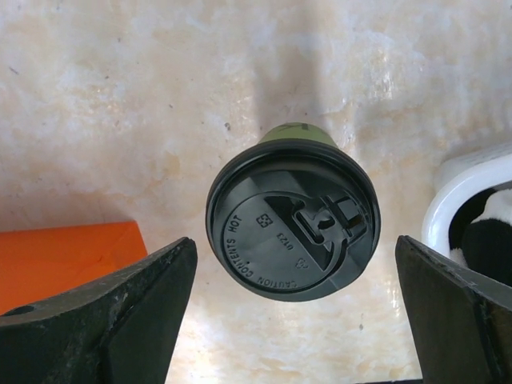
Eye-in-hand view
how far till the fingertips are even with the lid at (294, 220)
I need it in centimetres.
1.6 centimetres.
